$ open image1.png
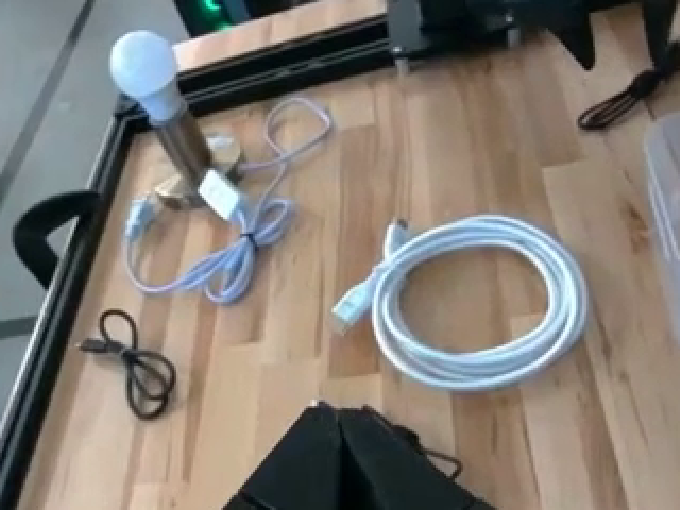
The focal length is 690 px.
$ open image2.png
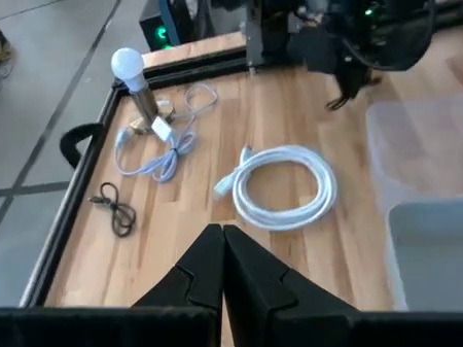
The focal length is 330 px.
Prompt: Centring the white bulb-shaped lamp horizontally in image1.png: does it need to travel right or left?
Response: right

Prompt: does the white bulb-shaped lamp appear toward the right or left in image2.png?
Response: left

